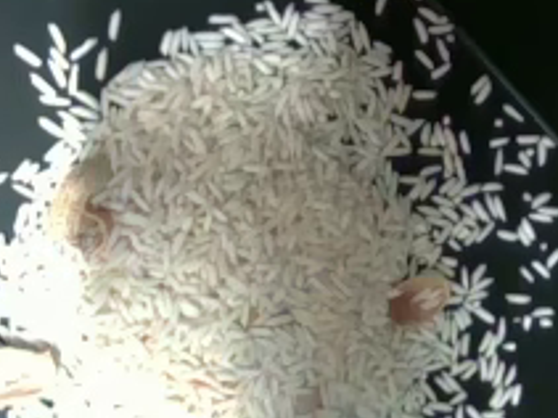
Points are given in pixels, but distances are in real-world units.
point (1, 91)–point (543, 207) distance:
138 mm
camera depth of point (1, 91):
197 mm
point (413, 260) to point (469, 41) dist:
58 mm
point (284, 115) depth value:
209 mm
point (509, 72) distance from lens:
220 mm
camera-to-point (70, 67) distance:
200 mm
